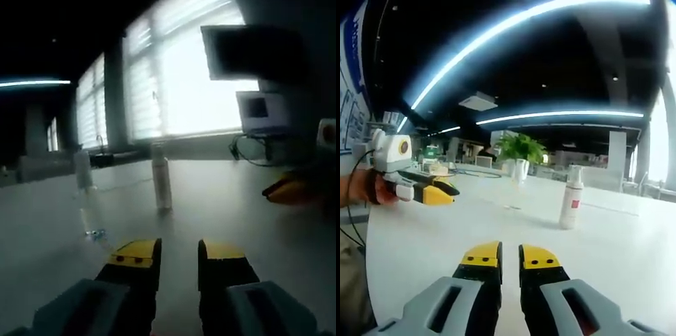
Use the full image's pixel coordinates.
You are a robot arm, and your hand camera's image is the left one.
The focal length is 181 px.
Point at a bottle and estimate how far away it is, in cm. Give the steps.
Position in the image: (161, 180)
Edges: (157, 141), (164, 211)
Apparent size = √((164 − 157)² + (211 − 141)²) = 70 px
Real size ≈ 12.8 cm
Depth = focal length × real size / apparent size = 181 × 12.8 / 70 = 33.1 cm
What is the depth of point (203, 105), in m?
1.515
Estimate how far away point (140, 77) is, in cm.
201.7
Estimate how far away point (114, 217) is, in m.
0.347
